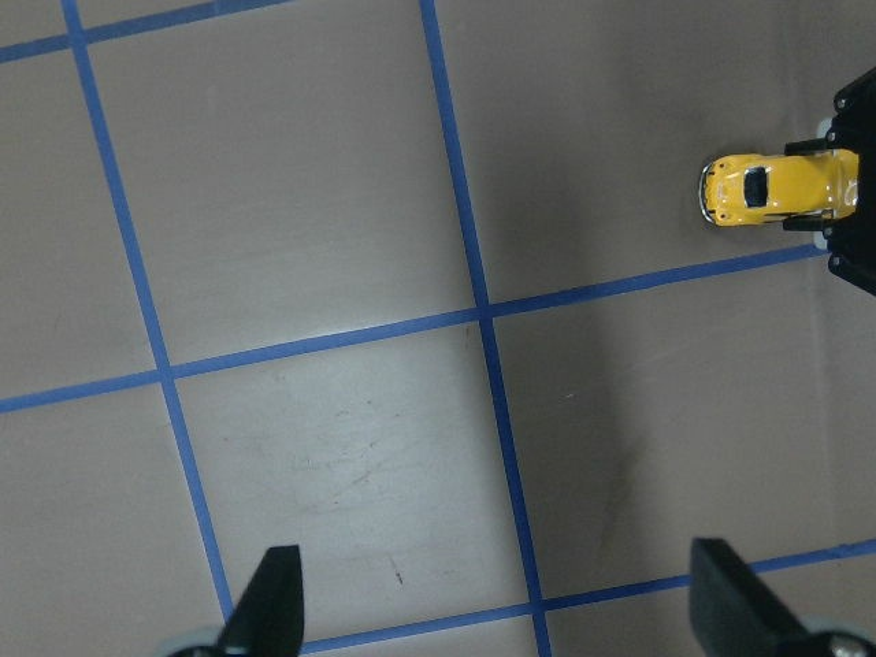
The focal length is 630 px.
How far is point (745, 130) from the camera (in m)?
0.444
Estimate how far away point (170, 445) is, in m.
0.481
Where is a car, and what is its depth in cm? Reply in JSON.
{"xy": [746, 190], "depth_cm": 41.8}
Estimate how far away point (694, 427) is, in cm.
48.0
